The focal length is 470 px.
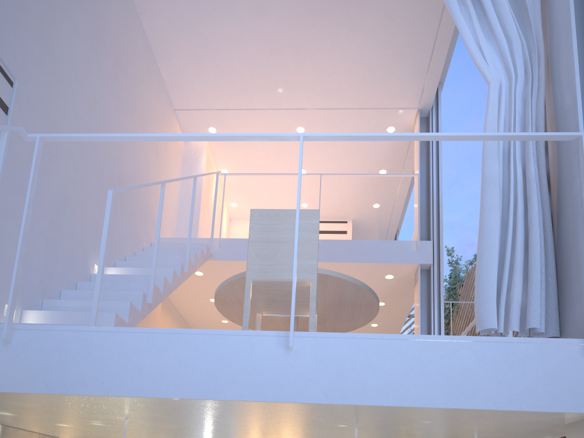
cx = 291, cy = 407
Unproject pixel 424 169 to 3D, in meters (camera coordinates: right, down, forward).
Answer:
(0.92, -1.66, 3.27)

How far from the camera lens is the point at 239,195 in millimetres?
4324

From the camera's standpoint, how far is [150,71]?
293 cm

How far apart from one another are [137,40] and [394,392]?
2.91 meters

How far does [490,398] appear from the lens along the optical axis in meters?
1.01

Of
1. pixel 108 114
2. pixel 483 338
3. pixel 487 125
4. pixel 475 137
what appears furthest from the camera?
pixel 108 114

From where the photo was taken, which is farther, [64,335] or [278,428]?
[278,428]

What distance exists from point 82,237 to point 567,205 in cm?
198

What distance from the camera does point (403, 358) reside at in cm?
104

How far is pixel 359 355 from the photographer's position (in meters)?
1.04

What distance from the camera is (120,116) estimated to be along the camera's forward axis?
2.53m

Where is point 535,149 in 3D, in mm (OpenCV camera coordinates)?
(647, -686, 1244)

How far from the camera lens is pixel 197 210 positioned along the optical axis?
11.6 ft

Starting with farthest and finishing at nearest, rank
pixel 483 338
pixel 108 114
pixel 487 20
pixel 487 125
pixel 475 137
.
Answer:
1. pixel 108 114
2. pixel 487 20
3. pixel 487 125
4. pixel 475 137
5. pixel 483 338

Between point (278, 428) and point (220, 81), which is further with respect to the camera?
point (220, 81)

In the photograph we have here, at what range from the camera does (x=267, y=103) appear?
330 cm

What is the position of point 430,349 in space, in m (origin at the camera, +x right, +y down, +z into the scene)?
(0.31, -0.13, 1.04)

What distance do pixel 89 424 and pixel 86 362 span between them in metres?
0.54

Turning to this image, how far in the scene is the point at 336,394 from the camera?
103 centimetres

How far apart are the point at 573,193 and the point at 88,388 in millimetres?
1242

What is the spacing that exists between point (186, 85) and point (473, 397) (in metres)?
3.26

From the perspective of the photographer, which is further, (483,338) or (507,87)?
(507,87)

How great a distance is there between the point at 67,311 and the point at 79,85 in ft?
3.79
